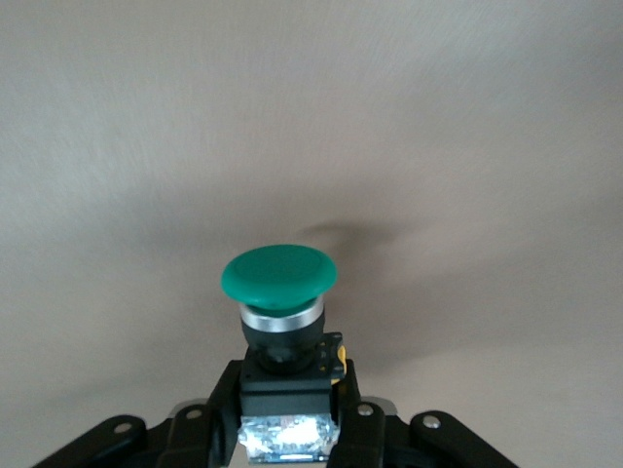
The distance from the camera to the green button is 4.6 inches.
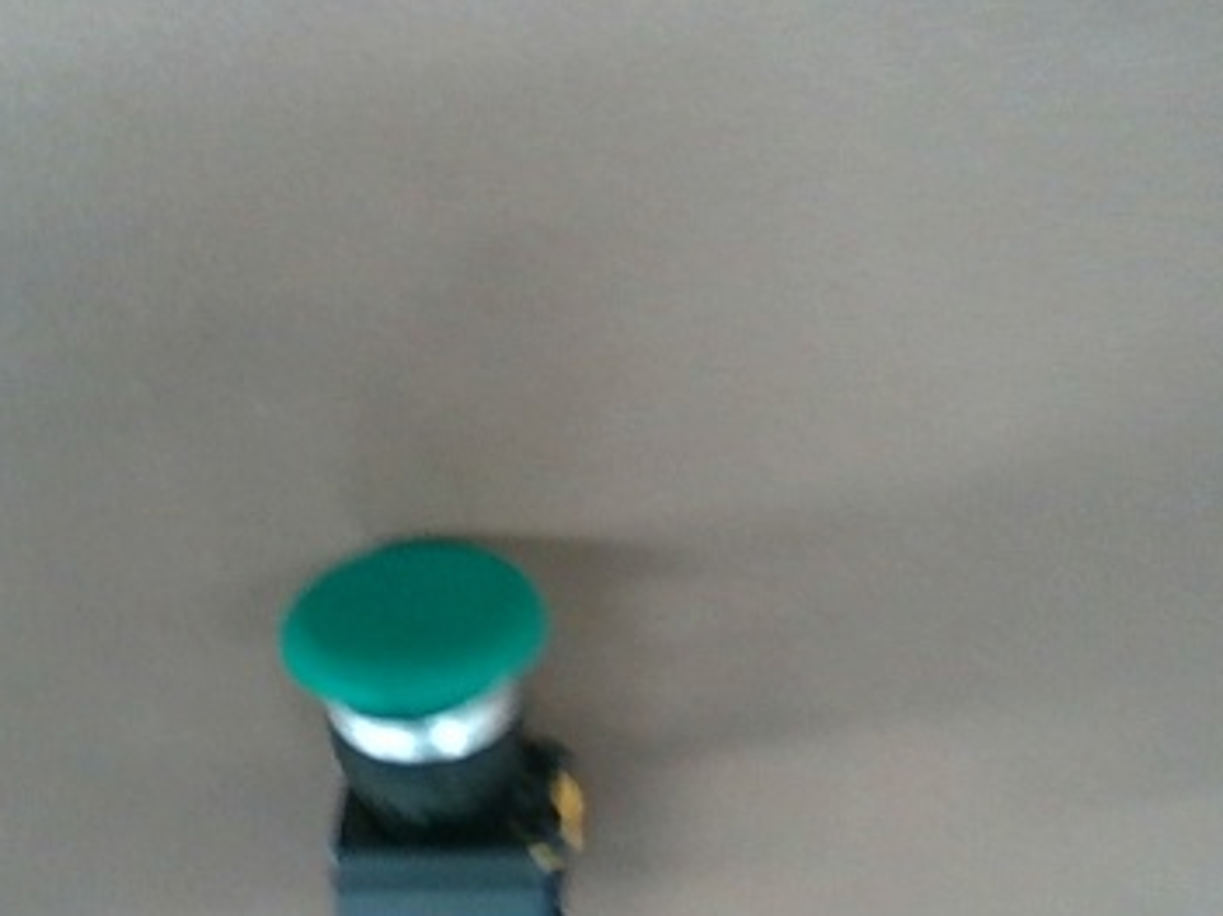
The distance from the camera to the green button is 7.5 inches.
